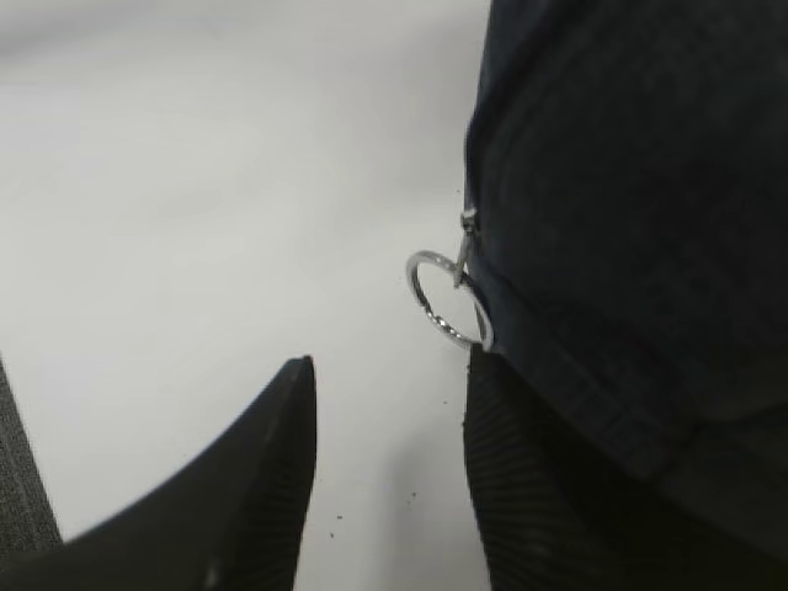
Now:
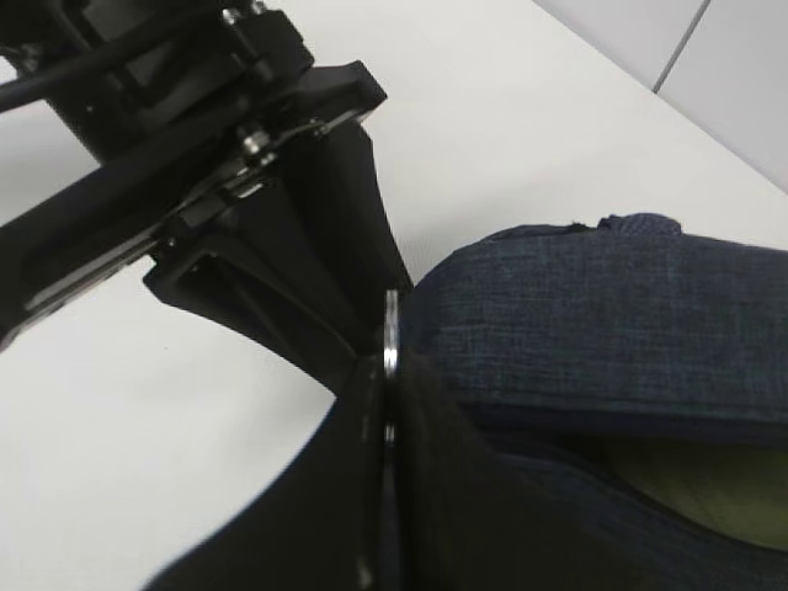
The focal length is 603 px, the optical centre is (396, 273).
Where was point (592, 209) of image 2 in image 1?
out of view
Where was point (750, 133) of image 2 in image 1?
out of view
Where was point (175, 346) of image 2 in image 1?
[229, 159]
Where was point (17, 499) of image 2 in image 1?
[55, 320]
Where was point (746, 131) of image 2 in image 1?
out of view
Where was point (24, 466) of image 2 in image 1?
[62, 287]
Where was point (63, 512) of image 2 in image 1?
[108, 329]
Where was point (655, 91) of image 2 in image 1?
out of view
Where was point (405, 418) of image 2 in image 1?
on the gripper
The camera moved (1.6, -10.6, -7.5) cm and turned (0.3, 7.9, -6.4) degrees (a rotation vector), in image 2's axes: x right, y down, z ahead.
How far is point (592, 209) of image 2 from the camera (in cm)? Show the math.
Match in image 1: out of view, so can't triangulate
Depth ≈ 46.0 cm
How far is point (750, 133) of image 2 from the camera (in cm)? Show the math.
Match in image 1: out of view, so can't triangulate
Depth ≈ 51.3 cm
